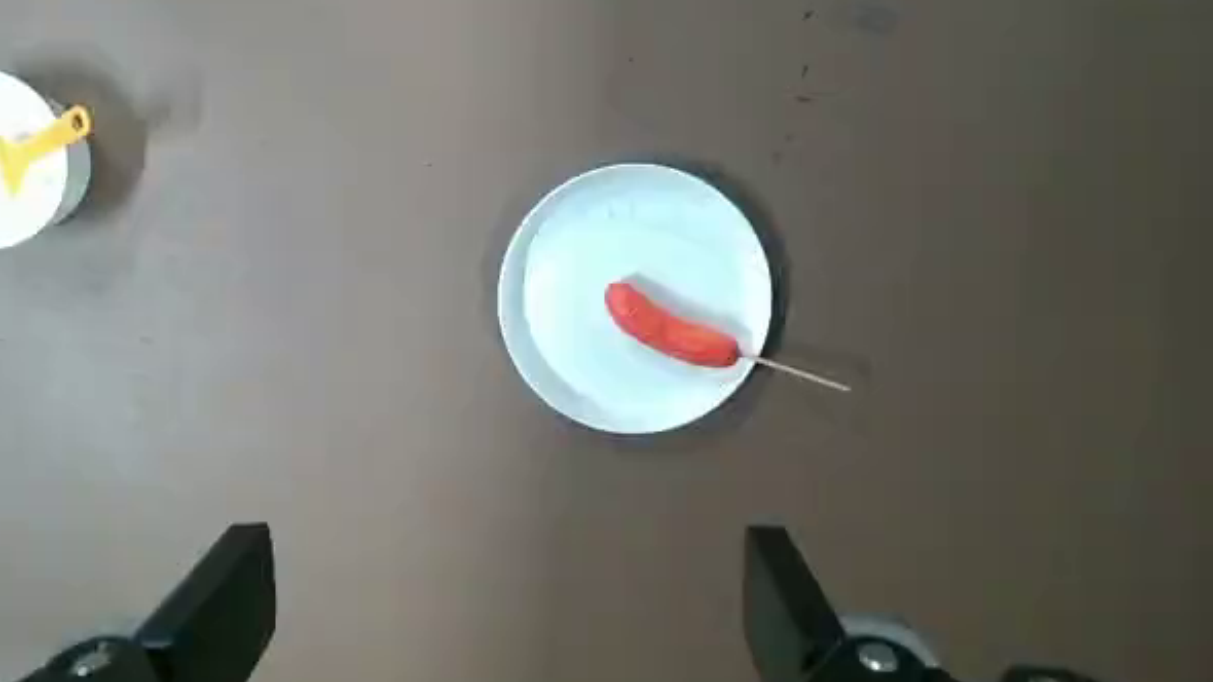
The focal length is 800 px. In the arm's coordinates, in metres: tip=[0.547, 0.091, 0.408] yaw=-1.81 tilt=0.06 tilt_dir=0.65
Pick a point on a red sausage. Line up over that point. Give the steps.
Red sausage: pixel (700, 344)
Going straight down, the gripper lands at: (573, 287)
Error right in the image: about 0.084 m
Error up in the image: about -0.035 m
Image right, in the arm's axes = (cos(yaw), sin(yaw)) = (cos(-1.81), sin(-1.81)) = (-0.237, -0.972)
Image up, in the arm's axes = (-sin(yaw), cos(yaw)) = (0.972, -0.237)
Move = error right * image right + error up * image up = 0.084 * (-0.237, -0.972) + (-0.035) * (0.972, -0.237) = (-0.054, -0.073) m
Goal = tip + move = (0.547, 0.091) + (-0.054, -0.073) = (0.493, 0.018) m
Distance to move = sqrt((-0.054)^2 + (-0.073)^2) = 0.091 m
Lined up to begin with (within 0.02 m)? 0.091 >= 0.02, so no
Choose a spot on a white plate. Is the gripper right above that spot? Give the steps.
White plate: pixel (652, 224)
Going straight down, the gripper lands at: (573, 287)
Error right in the image: about 0.055 m
Error up in the image: about 0.042 m
Image right, in the arm's axes = (cos(yaw), sin(yaw)) = (cos(-1.81), sin(-1.81)) = (-0.237, -0.972)
Image up, in the arm's axes = (-sin(yaw), cos(yaw)) = (0.972, -0.237)
Move = error right * image right + error up * image up = 0.055 * (-0.237, -0.972) + 0.042 * (0.972, -0.237) = (0.028, -0.063) m
Goal = tip + move = (0.547, 0.091) + (0.028, -0.063) = (0.575, 0.028) m
Distance to move = sqrt(0.028^2 + (-0.063)^2) = 0.069 m
Lined up (within 0.02 m)? 0.069 >= 0.02, so no
